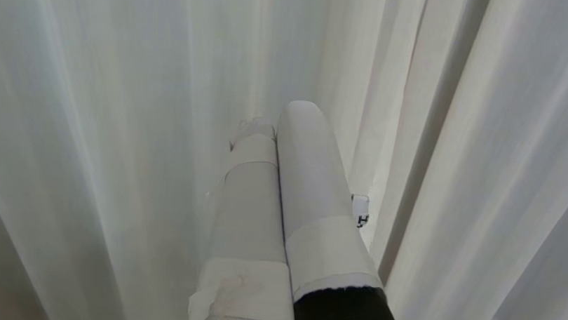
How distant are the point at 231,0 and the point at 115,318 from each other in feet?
2.83

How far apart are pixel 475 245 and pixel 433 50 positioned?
1.567 feet

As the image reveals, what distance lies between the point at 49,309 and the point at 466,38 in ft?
3.00

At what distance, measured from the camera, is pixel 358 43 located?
521 millimetres

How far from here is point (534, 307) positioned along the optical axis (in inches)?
42.97

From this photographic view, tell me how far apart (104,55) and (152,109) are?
4.19 inches

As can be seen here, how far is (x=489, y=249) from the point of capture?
0.93 meters

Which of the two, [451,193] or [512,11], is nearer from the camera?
[512,11]

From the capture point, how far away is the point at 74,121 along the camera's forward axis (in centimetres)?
57.3

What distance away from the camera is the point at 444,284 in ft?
3.25

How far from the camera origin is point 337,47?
54.9cm

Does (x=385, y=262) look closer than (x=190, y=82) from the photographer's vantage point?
No

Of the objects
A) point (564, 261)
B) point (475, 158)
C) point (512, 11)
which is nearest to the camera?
point (512, 11)

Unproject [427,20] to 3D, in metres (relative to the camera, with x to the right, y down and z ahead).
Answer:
(0.170, -0.168, 0.561)

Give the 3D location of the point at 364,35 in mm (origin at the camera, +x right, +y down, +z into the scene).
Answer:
(88, -139, 515)

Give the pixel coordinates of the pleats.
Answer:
(69, 116)

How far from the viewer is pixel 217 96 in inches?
24.46

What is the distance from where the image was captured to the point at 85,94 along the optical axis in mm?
559
